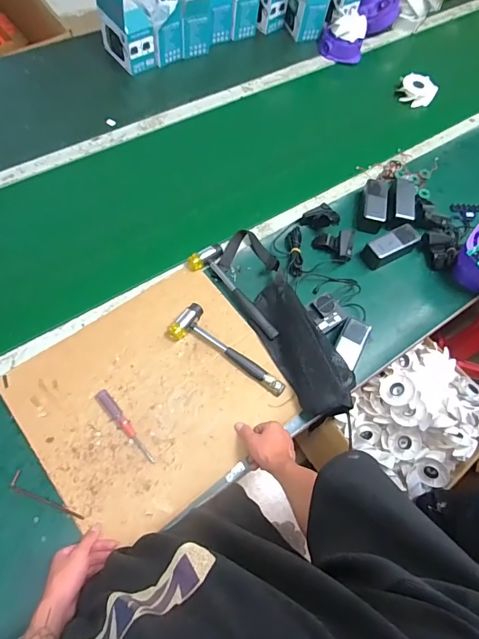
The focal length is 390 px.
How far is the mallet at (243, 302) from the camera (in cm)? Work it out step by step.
Endpoints: (191, 255), (278, 334)
Real size ~ 24.7 cm
Size in the image = sqrt((278 - 191)**2 + (334 - 255)**2) = 118 px
Depth = focal length * real size / size in the image = 390 * 24.7 / 118 = 81.6 cm
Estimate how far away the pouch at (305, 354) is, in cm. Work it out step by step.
Endpoints: (260, 291), (346, 412)
Real size ~ 28.7 cm
Size in the image = sqrt((346 - 260)**2 + (412 - 291)**2) = 148 px
Depth = focal length * real size / size in the image = 390 * 28.7 / 148 = 75.6 cm
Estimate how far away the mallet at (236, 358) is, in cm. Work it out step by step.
Endpoints: (183, 310), (277, 396)
Real size ~ 25.1 cm
Size in the image = sqrt((277 - 183)**2 + (396 - 310)**2) = 127 px
Depth = focal length * real size / size in the image = 390 * 25.1 / 127 = 77.1 cm
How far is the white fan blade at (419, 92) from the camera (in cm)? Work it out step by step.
Endpoints: (401, 78), (435, 95)
Real size ~ 12.0 cm
Size in the image = sqrt((435 - 401)**2 + (95 - 78)**2) = 38 px
Depth = focal length * real size / size in the image = 390 * 12.0 / 38 = 123.2 cm
